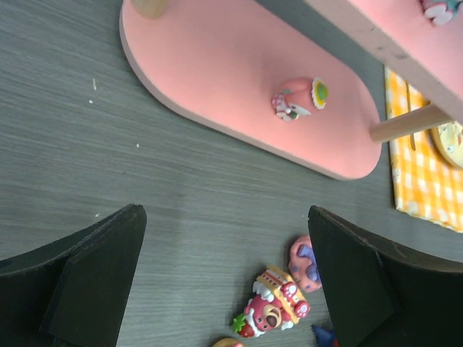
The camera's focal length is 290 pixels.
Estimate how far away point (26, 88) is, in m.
0.228
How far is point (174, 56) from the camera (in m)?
0.273
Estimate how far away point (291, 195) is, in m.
0.358
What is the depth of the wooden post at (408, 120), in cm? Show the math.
Actual size ≈ 2.7 cm
Endpoints: (406, 113), (413, 132)
Size in pixels = √((413 − 406)² + (132 − 113)²) = 20 px
Distance from the camera = focal length × actual size / size in pixels = 290 × 2.7 / 20 = 39.1 cm
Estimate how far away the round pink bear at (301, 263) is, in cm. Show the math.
Actual size ≈ 5.8 cm
Endpoints: (296, 241), (309, 292)
Size in pixels = √((309 − 296)² + (292 − 241)²) = 53 px
Distance from the camera = focal length × actual size / size in pixels = 290 × 5.8 / 53 = 31.7 cm
